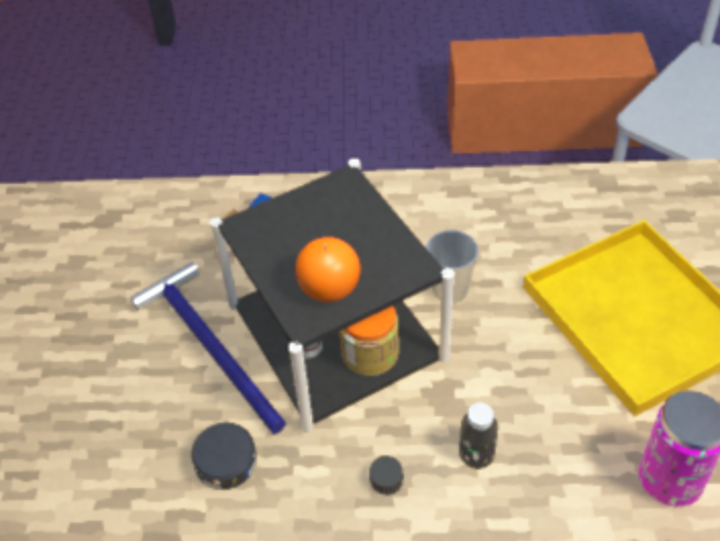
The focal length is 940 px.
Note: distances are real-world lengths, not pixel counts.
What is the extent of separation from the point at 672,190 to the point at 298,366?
74.8cm

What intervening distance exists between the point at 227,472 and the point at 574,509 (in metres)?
0.441

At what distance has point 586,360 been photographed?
53.78 inches

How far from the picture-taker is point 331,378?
134.8 centimetres

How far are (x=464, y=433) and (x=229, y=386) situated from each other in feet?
1.142

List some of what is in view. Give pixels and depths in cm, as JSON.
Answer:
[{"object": "jar", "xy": [684, 448], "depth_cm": 112.8}, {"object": "cup", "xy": [455, 256], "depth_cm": 144.0}, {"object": "cap", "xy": [386, 474], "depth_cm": 124.0}]

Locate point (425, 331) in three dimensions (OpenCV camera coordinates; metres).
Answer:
(0.095, 0.088, 1.394)

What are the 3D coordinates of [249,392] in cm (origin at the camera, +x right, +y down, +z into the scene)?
(-15.4, 17.0, 132.3)

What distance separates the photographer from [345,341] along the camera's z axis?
4.287 feet

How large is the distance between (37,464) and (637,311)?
2.888 feet

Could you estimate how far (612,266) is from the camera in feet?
4.830

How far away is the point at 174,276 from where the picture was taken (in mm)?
1459

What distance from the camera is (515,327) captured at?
55.49 inches

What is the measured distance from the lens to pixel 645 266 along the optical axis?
4.823 feet

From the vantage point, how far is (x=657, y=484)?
1.205 meters
